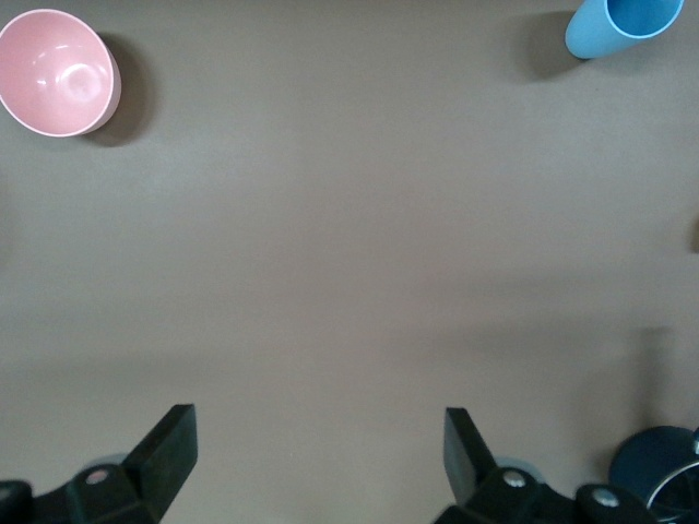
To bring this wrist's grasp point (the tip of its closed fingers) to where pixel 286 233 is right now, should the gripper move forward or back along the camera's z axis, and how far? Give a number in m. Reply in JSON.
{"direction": "forward", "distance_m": 0.386}

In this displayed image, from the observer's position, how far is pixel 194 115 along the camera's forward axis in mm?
528

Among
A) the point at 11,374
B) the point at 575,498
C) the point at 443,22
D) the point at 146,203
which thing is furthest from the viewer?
the point at 11,374

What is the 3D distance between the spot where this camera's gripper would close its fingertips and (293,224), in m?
0.41

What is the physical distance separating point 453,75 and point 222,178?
317mm

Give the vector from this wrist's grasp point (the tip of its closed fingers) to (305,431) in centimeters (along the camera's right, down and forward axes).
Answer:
(-5.6, 17.8, 43.2)

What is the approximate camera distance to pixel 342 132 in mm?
531

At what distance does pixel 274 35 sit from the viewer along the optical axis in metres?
0.51

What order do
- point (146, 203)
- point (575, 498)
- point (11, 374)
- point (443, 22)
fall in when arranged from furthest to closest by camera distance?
point (11, 374), point (146, 203), point (443, 22), point (575, 498)

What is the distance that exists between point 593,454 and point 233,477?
51.9cm

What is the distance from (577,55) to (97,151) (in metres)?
0.61

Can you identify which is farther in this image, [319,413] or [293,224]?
[319,413]

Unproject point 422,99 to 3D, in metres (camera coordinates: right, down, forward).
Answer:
(0.087, -0.204, 0.524)

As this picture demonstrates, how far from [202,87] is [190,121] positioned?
44 mm

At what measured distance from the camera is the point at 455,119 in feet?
1.73

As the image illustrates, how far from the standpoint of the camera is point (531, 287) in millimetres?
561

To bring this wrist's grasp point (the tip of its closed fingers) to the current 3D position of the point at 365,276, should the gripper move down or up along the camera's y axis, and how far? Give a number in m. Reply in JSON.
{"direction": "up", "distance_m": 0.043}

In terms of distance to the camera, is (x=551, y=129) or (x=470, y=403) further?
(x=470, y=403)

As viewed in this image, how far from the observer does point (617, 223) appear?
0.55 meters

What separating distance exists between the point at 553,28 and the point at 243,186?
429mm

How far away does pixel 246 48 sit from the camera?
1.694 feet

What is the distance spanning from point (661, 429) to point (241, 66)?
0.74 m

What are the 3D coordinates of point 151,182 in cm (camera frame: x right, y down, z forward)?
(-25.9, -10.4, 54.1)

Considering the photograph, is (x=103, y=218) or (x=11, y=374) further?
(x=11, y=374)

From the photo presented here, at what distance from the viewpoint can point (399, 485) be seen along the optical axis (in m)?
0.61

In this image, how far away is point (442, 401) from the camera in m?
0.59

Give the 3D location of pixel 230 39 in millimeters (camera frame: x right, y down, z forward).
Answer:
(-149, -275, 514)
